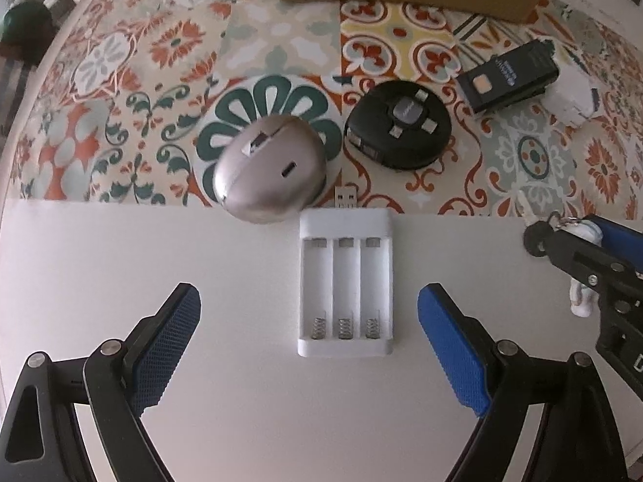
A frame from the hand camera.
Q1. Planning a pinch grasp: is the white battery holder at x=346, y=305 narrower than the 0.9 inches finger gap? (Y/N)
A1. N

